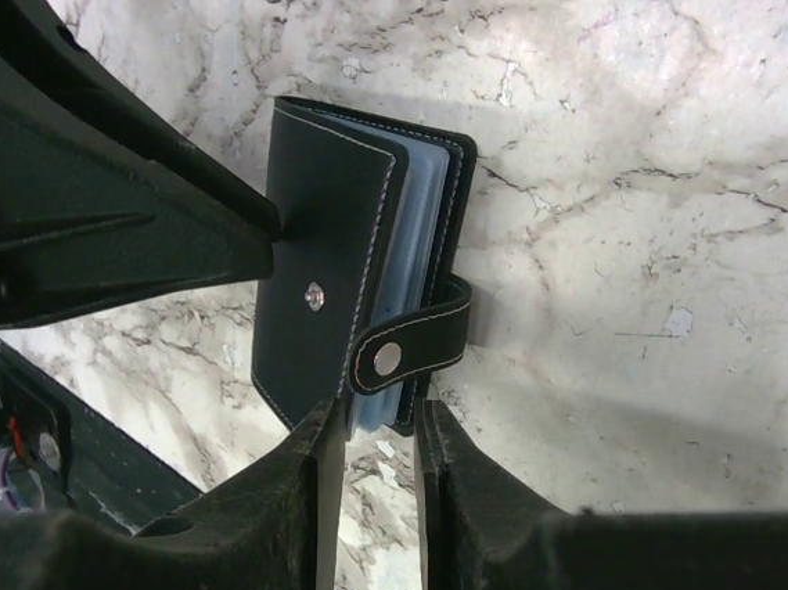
Q1. From fingertips to the card holder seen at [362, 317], what's the distance? Answer in m.
A1. approximately 0.032 meters

